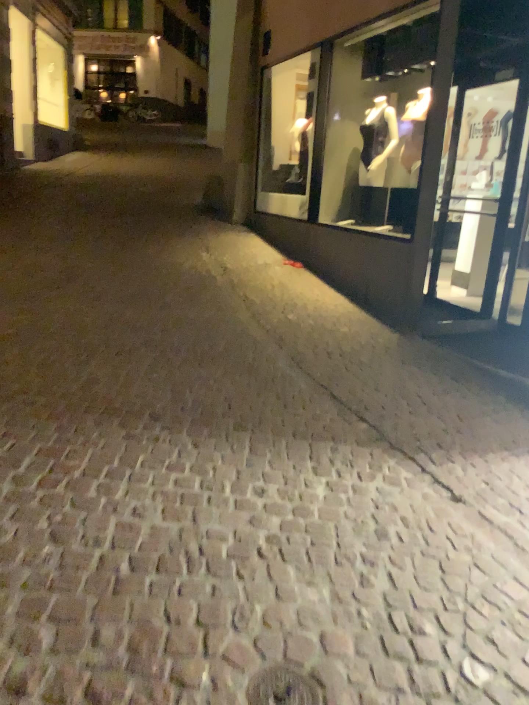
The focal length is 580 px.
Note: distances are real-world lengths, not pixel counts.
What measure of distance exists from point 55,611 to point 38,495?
578 millimetres

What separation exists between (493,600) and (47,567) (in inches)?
58.8

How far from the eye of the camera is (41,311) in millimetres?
4008

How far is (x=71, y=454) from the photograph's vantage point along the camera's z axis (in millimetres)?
2438

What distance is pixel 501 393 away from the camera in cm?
371

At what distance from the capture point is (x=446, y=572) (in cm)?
211

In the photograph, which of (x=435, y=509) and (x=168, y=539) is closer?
(x=168, y=539)

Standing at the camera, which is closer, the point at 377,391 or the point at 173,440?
the point at 173,440

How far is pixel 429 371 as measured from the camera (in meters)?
3.96

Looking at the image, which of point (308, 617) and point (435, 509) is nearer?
point (308, 617)

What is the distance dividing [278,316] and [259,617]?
313 cm

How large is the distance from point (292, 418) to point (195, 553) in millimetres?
1234

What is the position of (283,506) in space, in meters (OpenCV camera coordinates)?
(0.08, 0.66, 2.36)

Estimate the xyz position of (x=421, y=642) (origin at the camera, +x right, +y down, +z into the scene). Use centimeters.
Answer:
(48, 90, 177)

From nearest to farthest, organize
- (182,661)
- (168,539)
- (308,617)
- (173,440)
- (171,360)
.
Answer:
(182,661) → (308,617) → (168,539) → (173,440) → (171,360)

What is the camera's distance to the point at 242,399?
3.24m

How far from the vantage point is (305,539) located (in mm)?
2170

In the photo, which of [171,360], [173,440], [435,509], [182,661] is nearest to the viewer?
[182,661]

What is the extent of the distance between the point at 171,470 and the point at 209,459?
0.67 ft

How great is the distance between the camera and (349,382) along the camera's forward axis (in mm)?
3662

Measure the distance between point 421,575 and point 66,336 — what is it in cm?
255

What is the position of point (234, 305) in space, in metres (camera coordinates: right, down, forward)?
(-0.24, -0.33, 4.85)

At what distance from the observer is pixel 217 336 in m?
4.11
